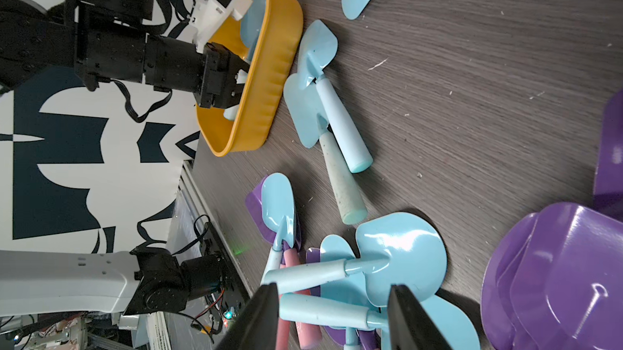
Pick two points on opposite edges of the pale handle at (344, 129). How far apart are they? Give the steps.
Physical size ≈ 10.7 cm
Opposite edges: (321, 77), (363, 170)
Size in pixels = √((363 − 321)² + (170 − 77)²) = 102 px
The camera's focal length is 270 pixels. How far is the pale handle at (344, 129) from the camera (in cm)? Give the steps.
Depth = focal length × physical size / size in pixels = 270 × 10.7 / 102 = 28.3 cm
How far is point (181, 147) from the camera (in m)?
0.680
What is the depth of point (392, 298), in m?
0.090
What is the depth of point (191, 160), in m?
0.713
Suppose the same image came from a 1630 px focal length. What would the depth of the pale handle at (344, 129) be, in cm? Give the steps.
Depth = focal length × physical size / size in pixels = 1630 × 10.7 / 102 = 171.0 cm
